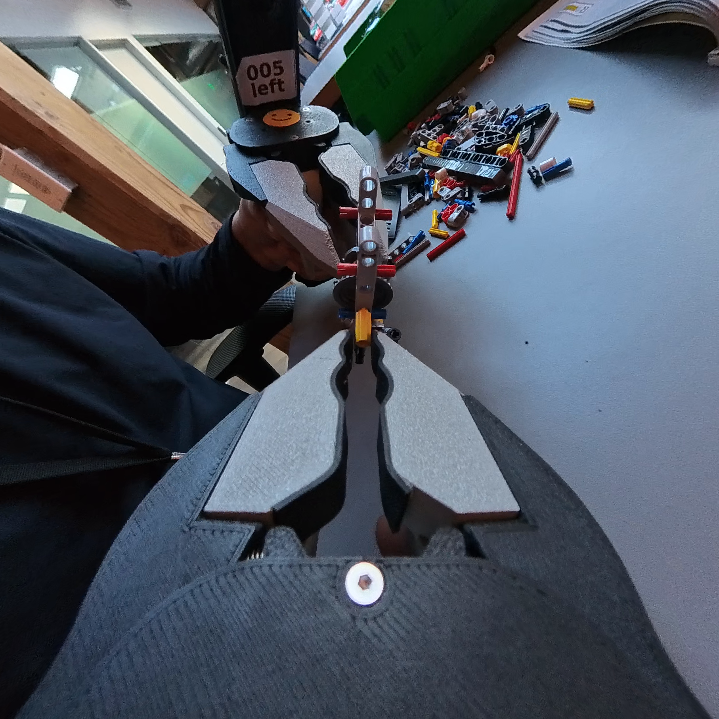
camera proximity the surface at column 548, row 148 vs the surface at column 94, row 58: the surface at column 548, row 148
camera proximity the surface at column 2, row 558 vs the surface at column 144, row 396: the surface at column 2, row 558
camera proximity the surface at column 12, row 228 vs the surface at column 477, row 434: the surface at column 477, row 434
camera range to the surface at column 21, row 270: 288 mm
direct distance the surface at column 144, row 396–the surface at column 12, row 228: 218 mm
line length the surface at column 2, row 558 to the surface at column 548, row 148: 424 mm
